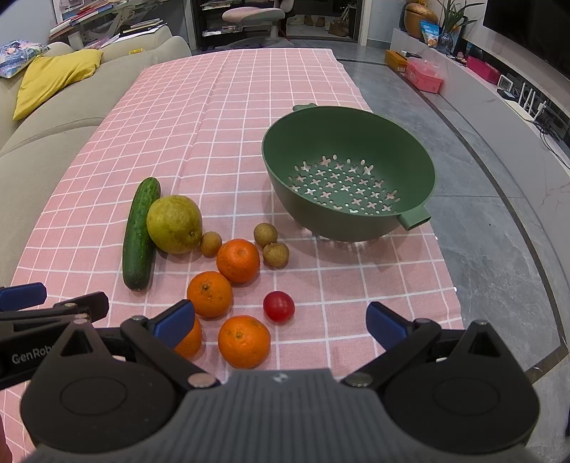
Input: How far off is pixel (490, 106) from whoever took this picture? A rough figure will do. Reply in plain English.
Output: Around 1053 mm.
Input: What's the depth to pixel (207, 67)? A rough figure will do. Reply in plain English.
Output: I'd estimate 649 mm.
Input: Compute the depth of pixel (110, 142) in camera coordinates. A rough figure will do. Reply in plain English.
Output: The camera is 438 mm from pixel (110, 142).
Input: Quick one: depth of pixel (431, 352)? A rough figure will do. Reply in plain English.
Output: About 73 mm.
